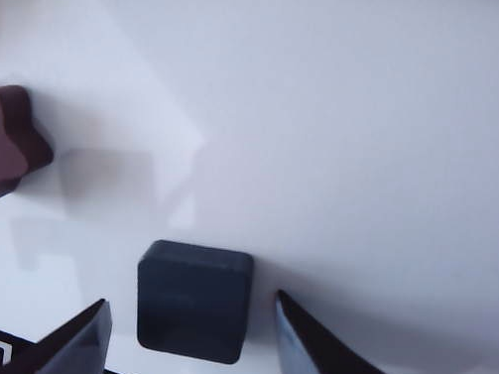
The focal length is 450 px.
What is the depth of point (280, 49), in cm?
10.7
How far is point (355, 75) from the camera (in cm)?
10.7
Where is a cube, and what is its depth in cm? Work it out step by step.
Position in the image: (193, 288)
Edge pixels: (138, 293), (247, 310)
Span in the image = √((247 - 138)² + (310 - 293)²) = 110 px
Real span ≈ 3.1 cm
Depth = focal length × real span / span in the image = 450 × 3.1 / 110 = 12.7 cm
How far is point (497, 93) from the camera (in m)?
0.104
